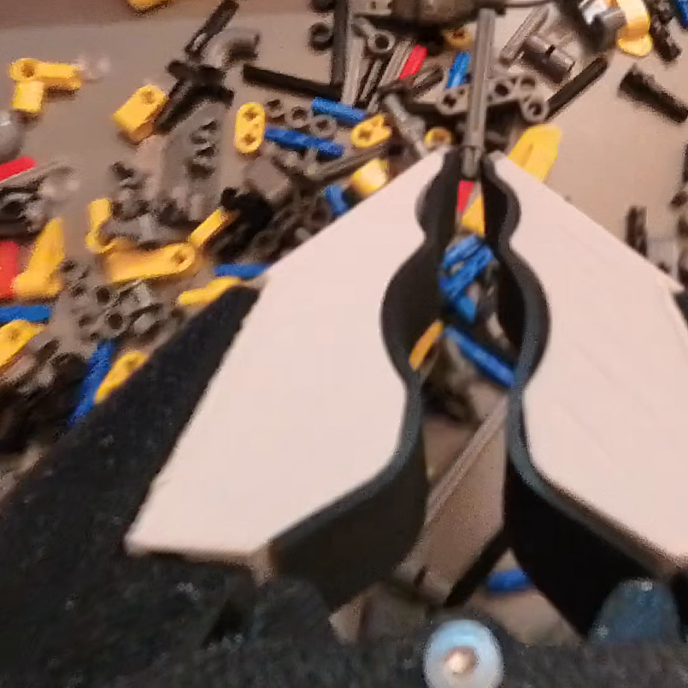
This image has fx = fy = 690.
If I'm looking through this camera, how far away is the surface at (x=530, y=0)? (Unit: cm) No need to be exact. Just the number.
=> 20
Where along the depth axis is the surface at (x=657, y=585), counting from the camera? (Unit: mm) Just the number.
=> 63
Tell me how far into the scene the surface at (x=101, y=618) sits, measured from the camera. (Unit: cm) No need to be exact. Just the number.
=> 7
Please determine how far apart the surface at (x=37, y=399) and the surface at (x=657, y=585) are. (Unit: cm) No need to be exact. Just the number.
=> 17
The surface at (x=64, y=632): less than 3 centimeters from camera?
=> No.
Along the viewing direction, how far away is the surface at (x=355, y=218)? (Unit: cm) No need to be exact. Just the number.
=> 11
